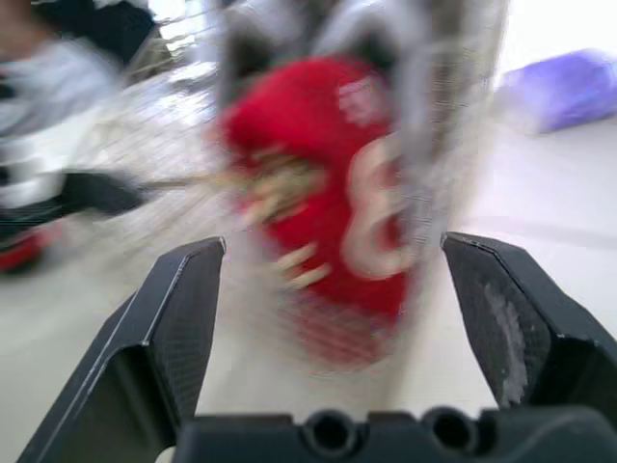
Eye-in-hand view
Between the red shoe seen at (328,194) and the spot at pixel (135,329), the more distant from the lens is the red shoe seen at (328,194).
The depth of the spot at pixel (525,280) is 3in.
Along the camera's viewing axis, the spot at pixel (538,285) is 3in out.
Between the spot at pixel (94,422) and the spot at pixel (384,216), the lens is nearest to the spot at pixel (94,422).
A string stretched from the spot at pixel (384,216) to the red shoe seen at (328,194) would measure 1in.
